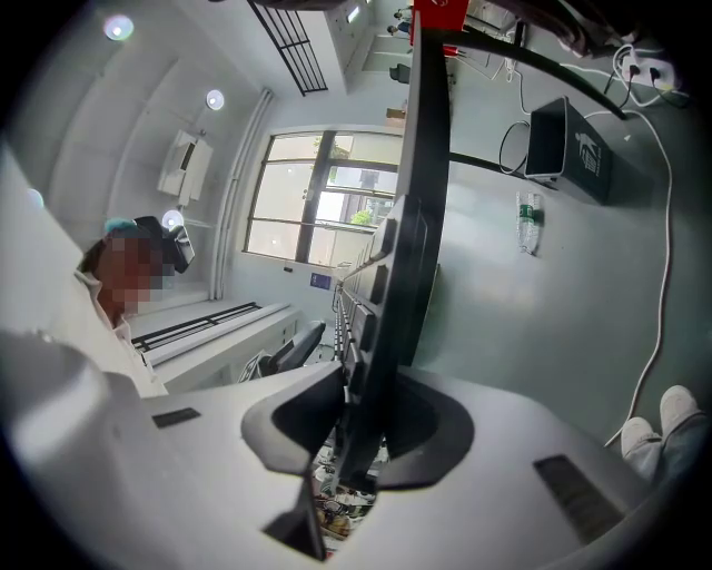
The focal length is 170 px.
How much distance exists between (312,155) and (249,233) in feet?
8.861

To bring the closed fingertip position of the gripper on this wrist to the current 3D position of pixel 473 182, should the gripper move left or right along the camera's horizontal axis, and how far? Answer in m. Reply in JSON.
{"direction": "right", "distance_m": 0.809}

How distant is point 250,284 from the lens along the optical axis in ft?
12.670

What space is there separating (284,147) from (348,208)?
114.98 inches

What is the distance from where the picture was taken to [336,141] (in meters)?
3.583

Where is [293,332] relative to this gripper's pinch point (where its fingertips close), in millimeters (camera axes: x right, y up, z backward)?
(-1497, -1146, -3580)

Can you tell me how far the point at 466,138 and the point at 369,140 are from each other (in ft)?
11.222

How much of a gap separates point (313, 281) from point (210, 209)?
3631 millimetres

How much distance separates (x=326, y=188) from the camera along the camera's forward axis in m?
3.707

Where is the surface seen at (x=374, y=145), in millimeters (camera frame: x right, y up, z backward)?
(400, 3272, -3411)

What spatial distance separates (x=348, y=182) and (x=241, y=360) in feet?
13.844

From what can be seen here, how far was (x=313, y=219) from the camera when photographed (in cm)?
379.3

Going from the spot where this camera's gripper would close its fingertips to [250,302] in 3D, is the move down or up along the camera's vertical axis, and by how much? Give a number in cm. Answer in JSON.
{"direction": "down", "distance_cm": 49.1}

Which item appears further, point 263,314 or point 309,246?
point 309,246

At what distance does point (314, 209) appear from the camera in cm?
376.7

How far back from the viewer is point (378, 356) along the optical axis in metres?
0.083

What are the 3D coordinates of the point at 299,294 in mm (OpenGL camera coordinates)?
(-1303, -306, -3664)

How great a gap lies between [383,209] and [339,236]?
1.138 metres

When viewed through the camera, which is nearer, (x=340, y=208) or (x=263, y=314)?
(x=263, y=314)

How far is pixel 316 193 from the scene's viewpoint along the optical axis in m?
3.716

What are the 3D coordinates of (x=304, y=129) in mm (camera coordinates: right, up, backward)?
(-1422, 4019, -3469)

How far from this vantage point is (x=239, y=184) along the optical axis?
142.43 inches

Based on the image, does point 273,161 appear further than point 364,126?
Yes

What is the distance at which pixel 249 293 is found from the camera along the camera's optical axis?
387.6 cm

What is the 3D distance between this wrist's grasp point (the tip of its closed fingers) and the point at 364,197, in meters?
3.991
